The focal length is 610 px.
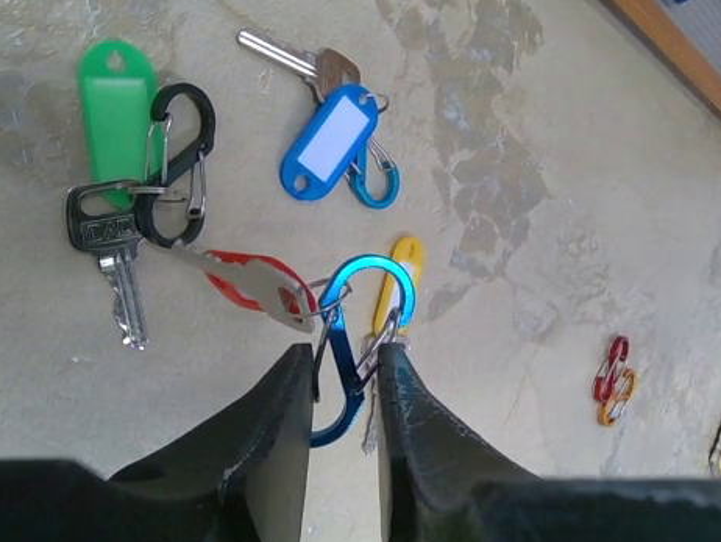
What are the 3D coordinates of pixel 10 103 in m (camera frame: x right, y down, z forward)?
(-0.093, -0.044, 0.161)

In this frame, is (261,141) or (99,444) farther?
(261,141)

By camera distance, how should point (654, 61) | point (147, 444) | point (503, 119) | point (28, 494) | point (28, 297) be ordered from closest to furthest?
point (28, 494) → point (28, 297) → point (147, 444) → point (503, 119) → point (654, 61)

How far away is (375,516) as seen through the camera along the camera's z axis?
275 mm

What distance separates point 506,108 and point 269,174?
5.91 inches

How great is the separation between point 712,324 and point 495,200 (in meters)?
0.383

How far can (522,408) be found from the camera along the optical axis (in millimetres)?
350

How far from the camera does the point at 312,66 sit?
222 mm

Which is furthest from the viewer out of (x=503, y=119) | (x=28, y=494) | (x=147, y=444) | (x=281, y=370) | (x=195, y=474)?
(x=503, y=119)

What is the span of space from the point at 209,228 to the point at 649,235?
1.190 ft

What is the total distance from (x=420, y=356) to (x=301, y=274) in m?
0.082

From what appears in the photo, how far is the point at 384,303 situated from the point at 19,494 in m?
0.229

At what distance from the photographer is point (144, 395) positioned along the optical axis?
196 mm

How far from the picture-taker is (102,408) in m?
0.187

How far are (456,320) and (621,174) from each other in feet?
0.627

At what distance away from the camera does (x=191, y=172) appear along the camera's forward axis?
197 millimetres

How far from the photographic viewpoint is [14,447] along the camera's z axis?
0.172 metres

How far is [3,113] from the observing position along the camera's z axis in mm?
160

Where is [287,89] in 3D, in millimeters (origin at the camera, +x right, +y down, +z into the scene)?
(-26, -66, 219)

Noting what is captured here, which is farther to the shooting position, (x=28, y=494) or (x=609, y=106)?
(x=609, y=106)

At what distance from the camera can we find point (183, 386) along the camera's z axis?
205mm

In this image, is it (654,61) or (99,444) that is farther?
(654,61)

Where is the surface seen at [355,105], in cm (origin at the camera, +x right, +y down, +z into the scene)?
(-0.2, -6.2, 22.5)
